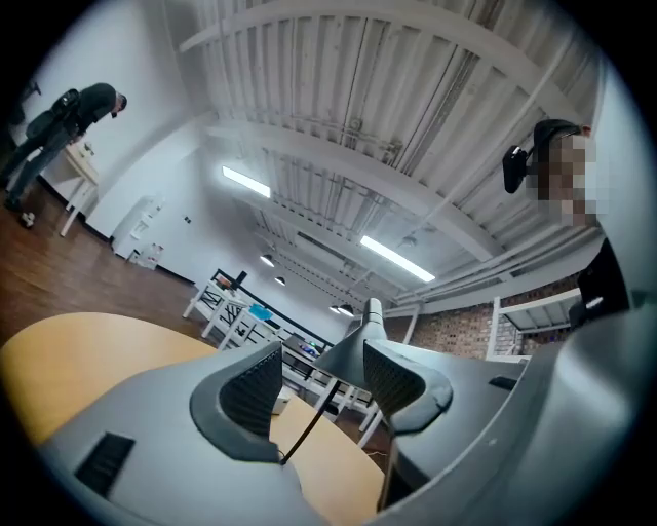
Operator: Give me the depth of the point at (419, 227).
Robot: ~164.3 cm.
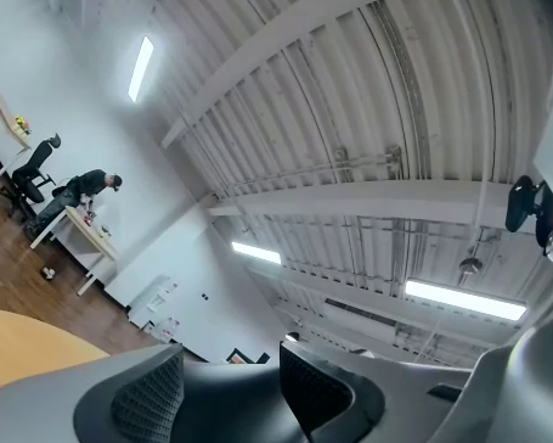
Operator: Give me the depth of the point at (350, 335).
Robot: ~365.3 cm.
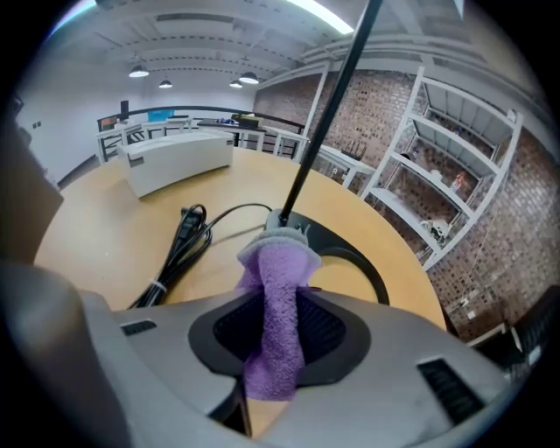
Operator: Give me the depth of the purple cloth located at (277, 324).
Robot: ~7.5 cm.
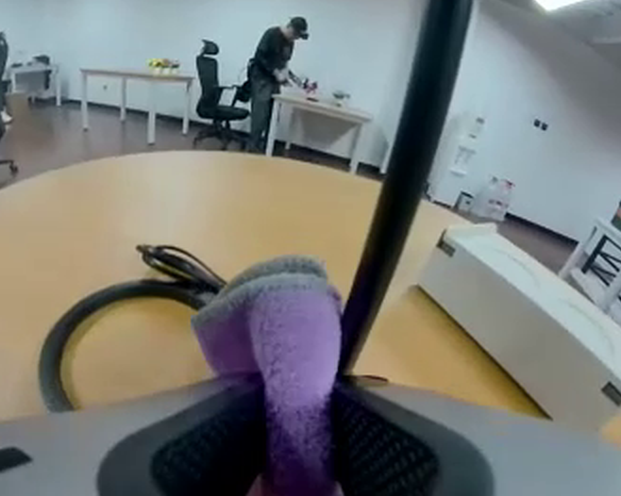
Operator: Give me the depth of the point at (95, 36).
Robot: ~299.8 cm.
